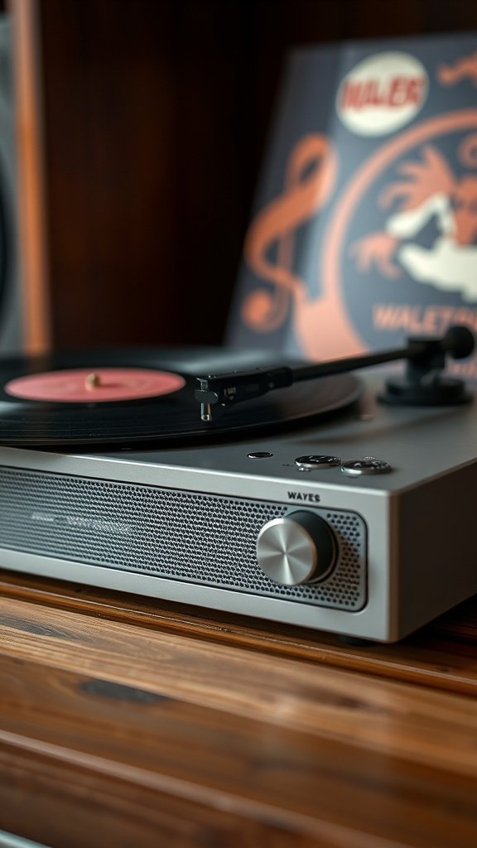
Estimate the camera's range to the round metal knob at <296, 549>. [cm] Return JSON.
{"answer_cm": 74.1}
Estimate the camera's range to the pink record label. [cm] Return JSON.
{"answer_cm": 92.9}
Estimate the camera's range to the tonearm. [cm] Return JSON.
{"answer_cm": 92.7}
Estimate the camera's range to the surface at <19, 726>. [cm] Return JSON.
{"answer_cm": 70.9}
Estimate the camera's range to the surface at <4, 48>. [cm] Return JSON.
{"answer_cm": 128.4}
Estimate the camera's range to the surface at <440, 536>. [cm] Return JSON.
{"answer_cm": 75.5}
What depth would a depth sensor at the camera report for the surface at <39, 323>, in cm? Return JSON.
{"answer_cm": 132.3}
